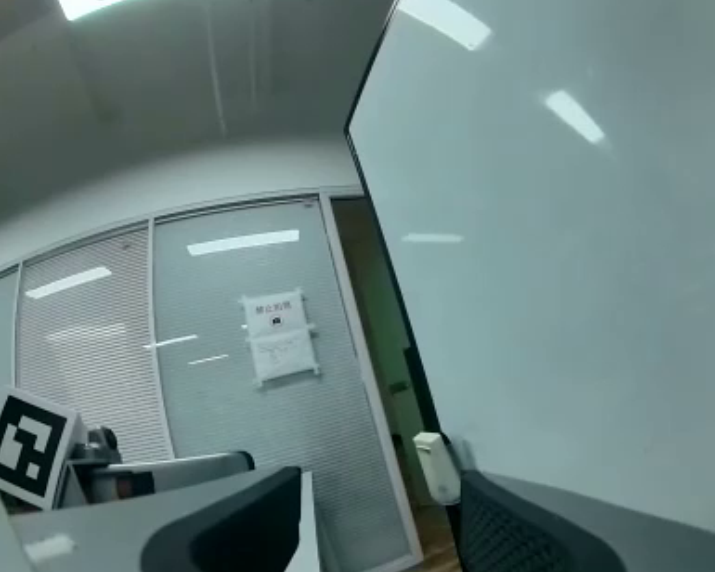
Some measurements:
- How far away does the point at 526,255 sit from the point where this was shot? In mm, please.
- approximately 275mm
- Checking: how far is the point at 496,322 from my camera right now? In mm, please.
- approximately 319mm
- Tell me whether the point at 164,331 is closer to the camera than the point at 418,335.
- no
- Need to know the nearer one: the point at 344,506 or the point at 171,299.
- the point at 344,506
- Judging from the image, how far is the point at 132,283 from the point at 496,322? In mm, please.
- approximately 1819mm
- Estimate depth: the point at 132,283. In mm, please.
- approximately 1408mm
